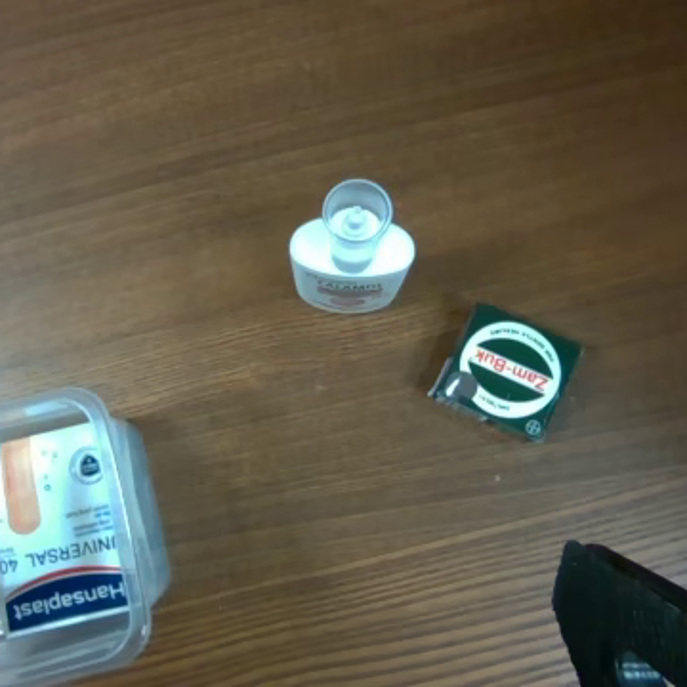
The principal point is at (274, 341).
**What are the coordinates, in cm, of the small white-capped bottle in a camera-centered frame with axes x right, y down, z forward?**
(3.5, -4.3, 28.8)

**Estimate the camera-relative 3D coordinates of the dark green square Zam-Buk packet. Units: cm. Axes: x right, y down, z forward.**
(13.4, 1.7, 35.8)

